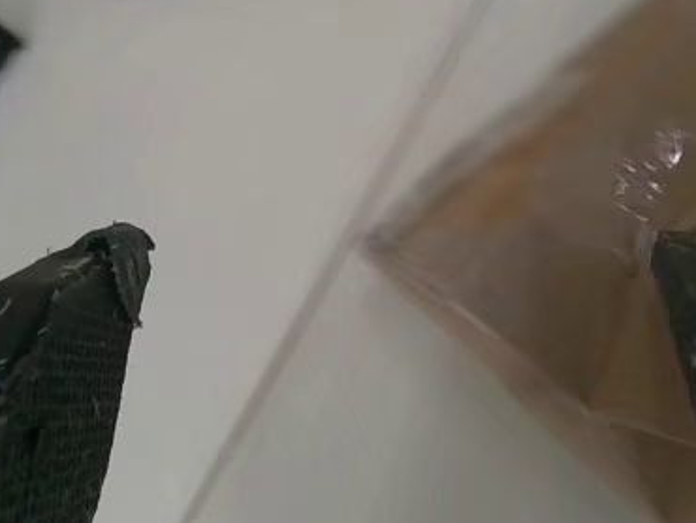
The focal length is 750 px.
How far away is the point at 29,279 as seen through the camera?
3.07 inches

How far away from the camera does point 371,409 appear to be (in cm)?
21.4

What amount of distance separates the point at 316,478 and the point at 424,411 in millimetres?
38

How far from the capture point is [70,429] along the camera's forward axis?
0.076 metres

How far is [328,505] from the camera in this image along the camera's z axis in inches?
8.35

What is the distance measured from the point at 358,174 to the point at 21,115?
0.575ft

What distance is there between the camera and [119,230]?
97 mm

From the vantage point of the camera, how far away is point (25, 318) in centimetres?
7.1

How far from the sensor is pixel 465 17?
0.236 m

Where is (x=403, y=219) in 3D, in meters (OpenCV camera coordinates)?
(0.017, -0.013, 0.223)

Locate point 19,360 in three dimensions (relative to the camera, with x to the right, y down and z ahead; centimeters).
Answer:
(-2.9, 0.9, 6.6)

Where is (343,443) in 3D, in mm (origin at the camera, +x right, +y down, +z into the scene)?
(-1, 51, 215)

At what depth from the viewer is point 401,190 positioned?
0.740ft

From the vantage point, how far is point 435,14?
0.792ft

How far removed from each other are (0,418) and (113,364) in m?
0.028
